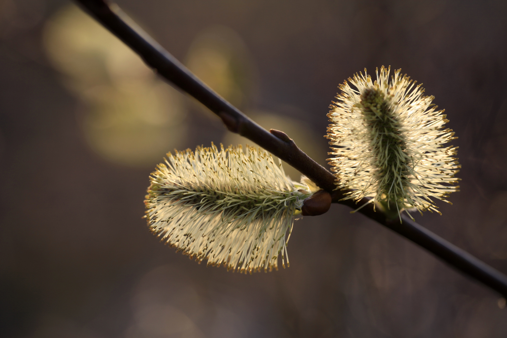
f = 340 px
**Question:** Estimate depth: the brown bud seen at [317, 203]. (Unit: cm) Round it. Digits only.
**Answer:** 6

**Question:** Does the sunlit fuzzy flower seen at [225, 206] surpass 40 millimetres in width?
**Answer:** No

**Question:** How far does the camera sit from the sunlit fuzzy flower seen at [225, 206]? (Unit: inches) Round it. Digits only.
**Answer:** 3

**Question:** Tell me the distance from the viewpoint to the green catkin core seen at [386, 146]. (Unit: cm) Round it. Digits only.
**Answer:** 7

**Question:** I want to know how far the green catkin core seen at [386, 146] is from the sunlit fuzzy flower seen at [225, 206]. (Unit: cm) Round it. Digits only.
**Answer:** 3

